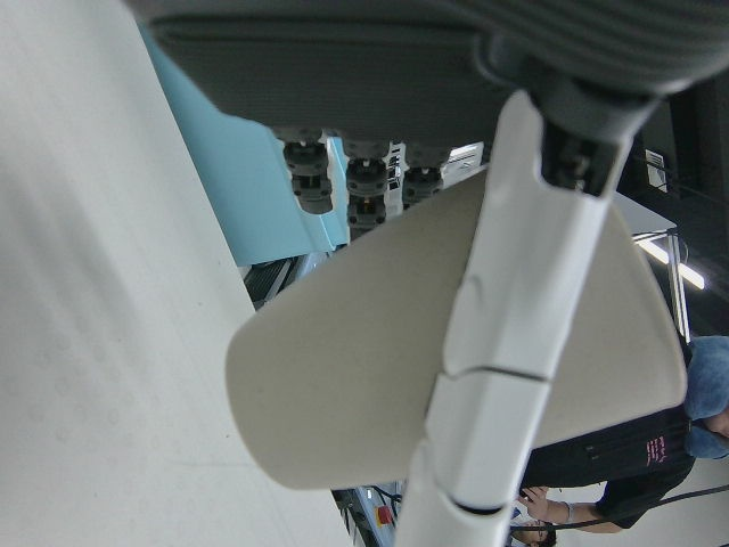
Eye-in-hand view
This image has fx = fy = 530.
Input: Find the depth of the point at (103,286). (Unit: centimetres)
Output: I'd say 29.7 centimetres.
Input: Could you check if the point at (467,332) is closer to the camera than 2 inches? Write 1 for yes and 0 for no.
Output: 0
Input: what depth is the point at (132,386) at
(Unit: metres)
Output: I'd estimate 0.299 metres.
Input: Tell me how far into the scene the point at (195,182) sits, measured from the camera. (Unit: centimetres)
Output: 44.6 centimetres, roughly.
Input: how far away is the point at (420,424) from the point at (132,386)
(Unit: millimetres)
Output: It's about 238 millimetres.
